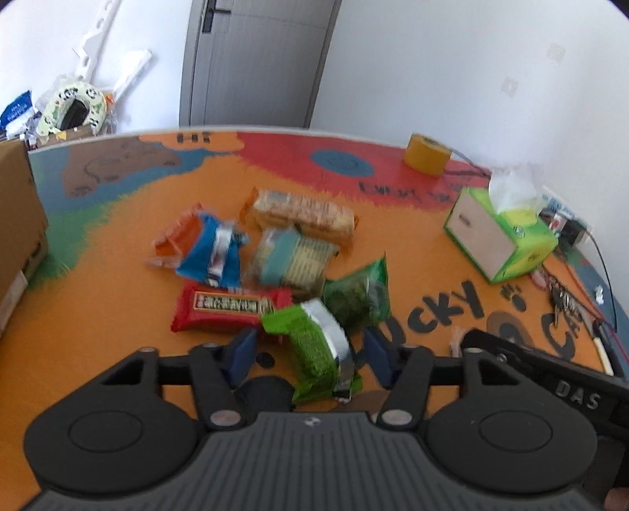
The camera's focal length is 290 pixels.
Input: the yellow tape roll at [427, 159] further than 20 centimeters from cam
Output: Yes
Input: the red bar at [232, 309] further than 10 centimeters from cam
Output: Yes
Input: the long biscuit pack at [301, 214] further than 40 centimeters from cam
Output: No
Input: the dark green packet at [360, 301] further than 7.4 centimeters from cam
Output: Yes
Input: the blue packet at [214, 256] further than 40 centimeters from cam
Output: No
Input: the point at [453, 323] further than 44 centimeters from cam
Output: No
